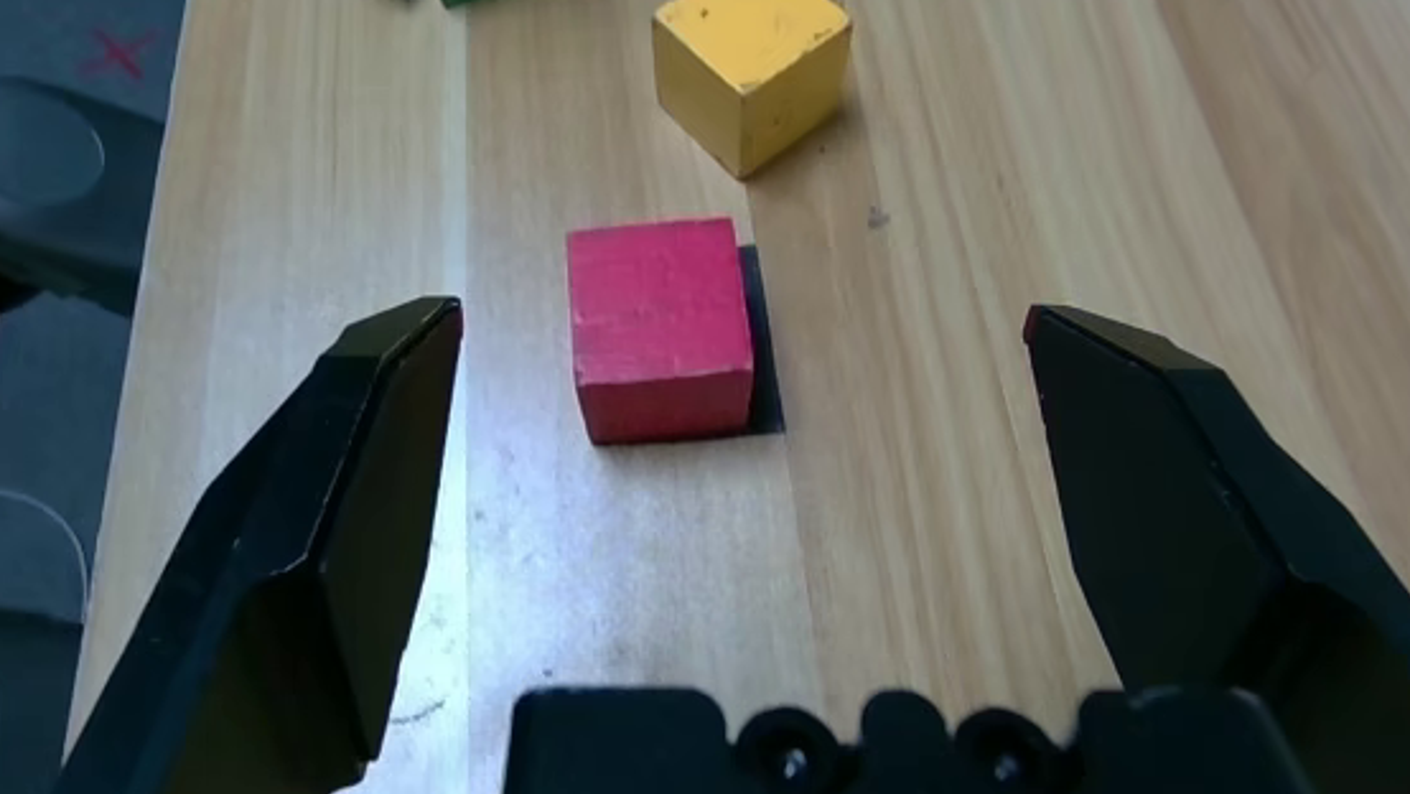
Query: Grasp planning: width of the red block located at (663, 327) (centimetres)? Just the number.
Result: 4.0
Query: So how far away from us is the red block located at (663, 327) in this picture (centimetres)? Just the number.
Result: 22.7
